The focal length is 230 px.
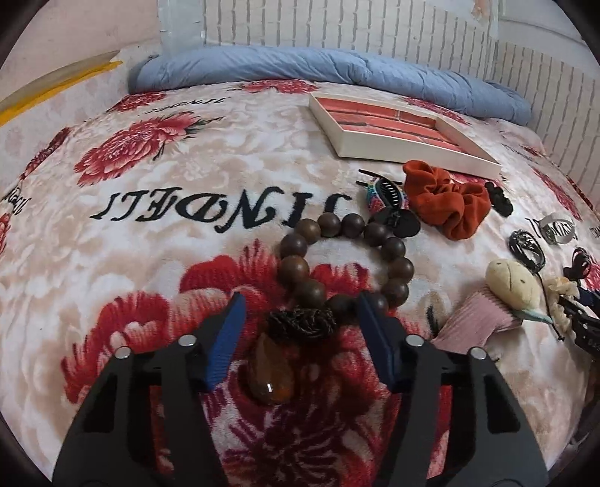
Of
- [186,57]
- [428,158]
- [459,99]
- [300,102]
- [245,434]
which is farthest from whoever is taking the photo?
[459,99]

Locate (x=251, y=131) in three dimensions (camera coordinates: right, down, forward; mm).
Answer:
(-74, -164, 323)

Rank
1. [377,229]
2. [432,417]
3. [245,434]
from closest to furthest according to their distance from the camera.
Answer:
[432,417]
[245,434]
[377,229]

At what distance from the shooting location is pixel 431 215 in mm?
194

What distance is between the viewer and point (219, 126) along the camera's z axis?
339 mm

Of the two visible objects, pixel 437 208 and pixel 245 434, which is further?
pixel 437 208

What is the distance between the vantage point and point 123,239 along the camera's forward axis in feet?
0.529

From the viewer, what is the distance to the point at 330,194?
21.9 cm

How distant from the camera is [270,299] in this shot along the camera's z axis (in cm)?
13.6

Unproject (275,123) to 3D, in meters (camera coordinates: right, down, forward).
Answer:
(-0.041, -0.192, 0.351)

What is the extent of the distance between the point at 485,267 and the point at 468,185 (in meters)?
0.084

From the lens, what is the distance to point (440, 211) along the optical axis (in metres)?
0.186

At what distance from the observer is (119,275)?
5.31 inches

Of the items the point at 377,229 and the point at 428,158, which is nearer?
the point at 377,229

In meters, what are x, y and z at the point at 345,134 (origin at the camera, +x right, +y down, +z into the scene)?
(0.052, -0.119, 0.244)

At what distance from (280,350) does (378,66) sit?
1.012 metres

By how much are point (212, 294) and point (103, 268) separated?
0.105 m

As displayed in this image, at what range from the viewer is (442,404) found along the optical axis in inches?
3.30

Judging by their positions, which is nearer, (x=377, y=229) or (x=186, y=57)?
(x=377, y=229)

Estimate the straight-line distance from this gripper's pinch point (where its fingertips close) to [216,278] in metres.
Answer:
0.057

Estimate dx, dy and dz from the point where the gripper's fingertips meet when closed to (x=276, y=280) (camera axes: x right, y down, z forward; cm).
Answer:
(-1.5, -0.8, 1.5)

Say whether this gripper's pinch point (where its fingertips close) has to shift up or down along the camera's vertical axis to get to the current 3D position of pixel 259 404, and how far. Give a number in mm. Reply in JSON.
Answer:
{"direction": "down", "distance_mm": 45}

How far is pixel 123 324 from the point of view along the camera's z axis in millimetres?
108

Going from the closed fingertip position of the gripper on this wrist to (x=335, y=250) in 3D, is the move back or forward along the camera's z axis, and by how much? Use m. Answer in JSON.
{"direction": "forward", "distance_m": 0.041}

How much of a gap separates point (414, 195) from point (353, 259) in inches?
4.29

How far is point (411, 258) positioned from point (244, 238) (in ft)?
0.433

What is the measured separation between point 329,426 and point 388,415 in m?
0.030
